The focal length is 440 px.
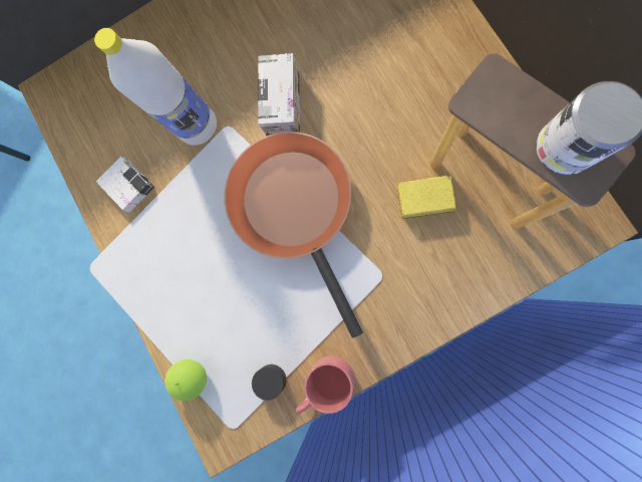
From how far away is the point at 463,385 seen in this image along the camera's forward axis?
108.3 cm

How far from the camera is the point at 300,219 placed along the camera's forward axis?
2.767ft

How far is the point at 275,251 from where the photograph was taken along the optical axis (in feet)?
2.677

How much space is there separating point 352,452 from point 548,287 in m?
0.995

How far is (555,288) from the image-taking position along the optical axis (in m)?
1.606

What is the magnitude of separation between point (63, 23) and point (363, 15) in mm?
606

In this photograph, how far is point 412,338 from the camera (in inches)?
31.58

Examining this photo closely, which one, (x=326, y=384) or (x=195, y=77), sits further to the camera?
(x=195, y=77)

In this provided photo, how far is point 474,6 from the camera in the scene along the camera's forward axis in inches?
33.78

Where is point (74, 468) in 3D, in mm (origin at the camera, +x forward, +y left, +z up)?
(1735, 979, -904)

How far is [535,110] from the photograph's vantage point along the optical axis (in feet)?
1.874

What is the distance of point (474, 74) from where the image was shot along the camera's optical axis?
58.6 centimetres

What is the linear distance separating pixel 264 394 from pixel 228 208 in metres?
0.346

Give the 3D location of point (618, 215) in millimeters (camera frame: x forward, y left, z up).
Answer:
(785, -535, 46)

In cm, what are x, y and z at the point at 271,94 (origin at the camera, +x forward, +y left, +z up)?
(80.8, 9.2, 27.0)

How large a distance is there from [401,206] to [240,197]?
1.020ft

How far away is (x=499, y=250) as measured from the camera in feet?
2.631

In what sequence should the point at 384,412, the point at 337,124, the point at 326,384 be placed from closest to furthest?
the point at 326,384, the point at 337,124, the point at 384,412

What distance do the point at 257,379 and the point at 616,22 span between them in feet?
2.526

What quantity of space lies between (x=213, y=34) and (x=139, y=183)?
0.348 metres

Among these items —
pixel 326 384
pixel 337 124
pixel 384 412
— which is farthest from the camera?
pixel 384 412

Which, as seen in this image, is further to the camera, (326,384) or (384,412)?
(384,412)
